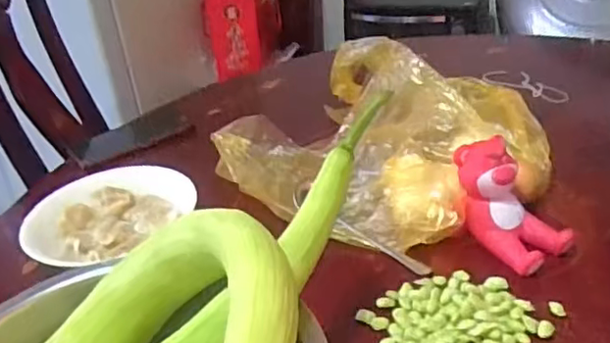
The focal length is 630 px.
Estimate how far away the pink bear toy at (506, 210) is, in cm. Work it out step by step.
Edges: (456, 149), (542, 264)
Real span ~ 13.3 cm
Span in the image = sqrt((542 - 456)**2 + (264 - 149)**2) = 144 px
Distance from the camera = focal length * real span / span in the image = 630 * 13.3 / 144 = 58.2 cm
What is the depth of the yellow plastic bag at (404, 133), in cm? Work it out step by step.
Edges: (236, 120), (535, 200)
Real span ~ 35.2 cm
Span in the image = sqrt((535 - 236)**2 + (200 - 120)**2) = 310 px
Distance from the camera = focal length * real span / span in the image = 630 * 35.2 / 310 = 71.5 cm
